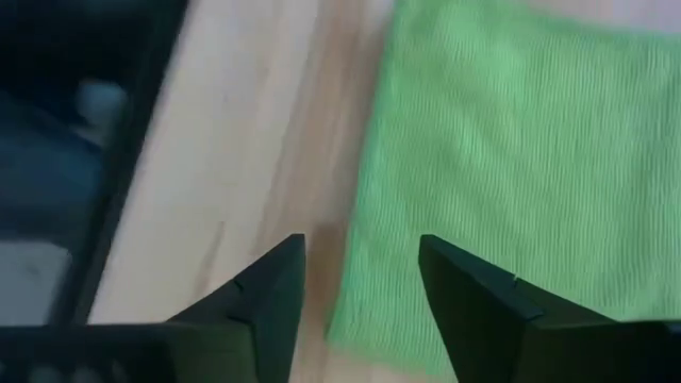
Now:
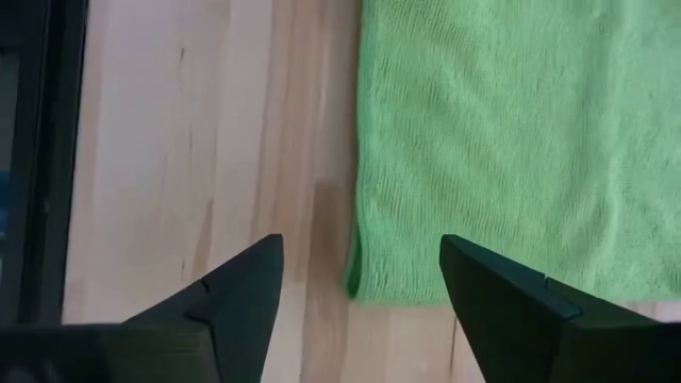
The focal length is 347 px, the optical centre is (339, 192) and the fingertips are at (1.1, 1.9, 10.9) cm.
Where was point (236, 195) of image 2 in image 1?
[243, 227]
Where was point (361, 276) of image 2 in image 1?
[341, 318]
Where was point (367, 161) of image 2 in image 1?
[363, 205]
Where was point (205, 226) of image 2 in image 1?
[213, 251]
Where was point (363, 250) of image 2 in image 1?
[345, 293]
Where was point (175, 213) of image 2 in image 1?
[193, 237]
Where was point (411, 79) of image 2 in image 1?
[421, 136]
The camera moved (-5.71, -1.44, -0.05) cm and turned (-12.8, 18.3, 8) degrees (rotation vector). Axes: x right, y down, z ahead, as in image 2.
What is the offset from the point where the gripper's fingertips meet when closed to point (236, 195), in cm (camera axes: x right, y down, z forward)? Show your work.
In image 1: (243, 227)
Lens distortion: small
With the camera's turn undone = (243, 227) rotated by (12.8, -18.3, -8) degrees = (109, 172)
Shift in x = 109 - 236 = -127 px
Pixels from centre = 109 - 339 = -230 px
Depth = (focal length · move right - pixels from centre · move ahead) / shift = (347 · (-5.71) - (-230) · (-0.05)) / (-127) = (-1981.37 - 11.5) / (-127) = -1992.87 / (-127) = 15.7 cm
Right of the camera = (x - centre x) · depth / focal length = (236 - 339) · 15.7 / 347 = -4.7 cm
Down from the camera = (y - centre y) · depth / focal length = (195 - 192) · 15.7 / 347 = 0.1 cm
From the fingertips = (right, down, depth) - fingertips = (-4.7, 0.1, 15.7) - (1.1, 1.9, 10.9) = (-5.8, -1.8, 4.8) cm
Would closing now pinch that exact spot? no
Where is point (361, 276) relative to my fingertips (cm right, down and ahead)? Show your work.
In image 1: (341, 318)
Lens distortion: small
With the camera's turn undone = (341, 318) rotated by (12.8, -18.3, -8) degrees = (242, 245)
Shift in x = 242 - 361 = -119 px
Pixels from centre = 242 - 339 = -97 px
Depth = (focal length · move right - pixels from centre · move ahead) / shift = (347 · (-5.71) - (-97) · (-0.05)) / (-119) = (-1981.37 - 4.85) / (-119) = -1986.22 / (-119) = 16.7 cm
Right of the camera = (x - centre x) · depth / focal length = (361 - 339) · 16.7 / 347 = 1.1 cm
Down from the camera = (y - centre y) · depth / focal length = (276 - 192) · 16.7 / 347 = 4.0 cm
From the fingertips = (right, down, depth) - fingertips = (1.1, 4.0, 16.7) - (1.1, 1.9, 10.9) = (0.0, 2.1, 5.8) cm
Would closing now pinch that exact spot? no
